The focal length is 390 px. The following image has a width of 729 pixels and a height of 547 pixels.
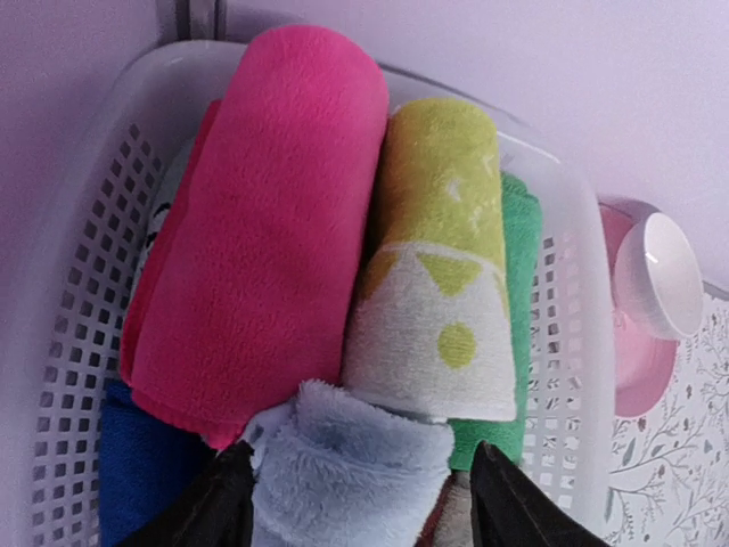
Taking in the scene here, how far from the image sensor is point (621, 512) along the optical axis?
0.262m

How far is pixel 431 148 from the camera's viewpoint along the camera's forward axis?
146mm

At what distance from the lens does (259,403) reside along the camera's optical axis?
0.108 meters

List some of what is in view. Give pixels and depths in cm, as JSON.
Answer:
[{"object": "pale blue towel", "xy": [347, 473], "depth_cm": 9.9}, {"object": "yellow-and-white roll", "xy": [439, 262], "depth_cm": 13.3}, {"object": "pink roll", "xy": [273, 217], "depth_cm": 11.6}, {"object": "dark blue cloth", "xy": [137, 479], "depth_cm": 13.1}, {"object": "white basket", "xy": [68, 331], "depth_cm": 12.6}, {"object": "green roll", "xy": [518, 285], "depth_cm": 19.1}]

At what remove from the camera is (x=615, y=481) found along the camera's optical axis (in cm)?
26.9

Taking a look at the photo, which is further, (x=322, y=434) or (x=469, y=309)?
(x=469, y=309)

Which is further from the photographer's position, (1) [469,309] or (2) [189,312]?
(1) [469,309]

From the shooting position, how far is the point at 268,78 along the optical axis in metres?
0.125

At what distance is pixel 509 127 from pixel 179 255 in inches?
7.26

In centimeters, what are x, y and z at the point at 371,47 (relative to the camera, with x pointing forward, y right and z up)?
(19.9, 0.6, 12.7)

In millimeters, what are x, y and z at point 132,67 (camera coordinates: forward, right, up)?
(148, -109, 96)

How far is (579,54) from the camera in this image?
0.569 feet

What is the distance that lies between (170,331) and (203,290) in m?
0.017

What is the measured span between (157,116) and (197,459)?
0.162m

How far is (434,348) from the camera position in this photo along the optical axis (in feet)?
0.415

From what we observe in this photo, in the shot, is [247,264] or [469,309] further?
[469,309]

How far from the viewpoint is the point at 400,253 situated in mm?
134

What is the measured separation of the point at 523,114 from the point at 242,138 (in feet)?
0.630
